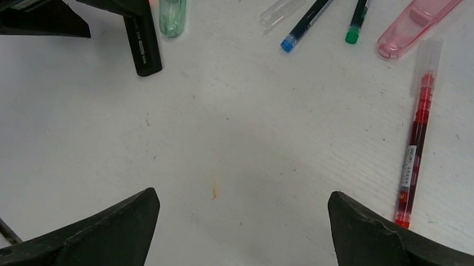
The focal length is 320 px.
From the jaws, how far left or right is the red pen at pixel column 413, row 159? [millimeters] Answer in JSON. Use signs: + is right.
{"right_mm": 114}
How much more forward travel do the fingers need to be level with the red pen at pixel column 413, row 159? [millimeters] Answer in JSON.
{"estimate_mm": 60}
